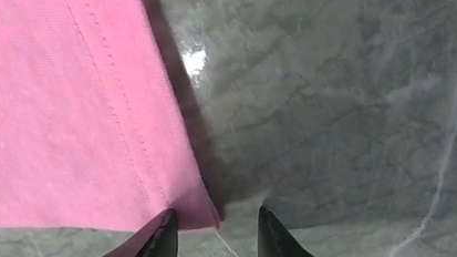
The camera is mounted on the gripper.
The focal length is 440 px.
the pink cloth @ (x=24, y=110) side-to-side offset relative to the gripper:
Left 62 millimetres
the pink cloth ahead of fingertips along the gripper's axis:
23 millimetres
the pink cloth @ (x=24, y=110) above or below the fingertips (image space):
Above
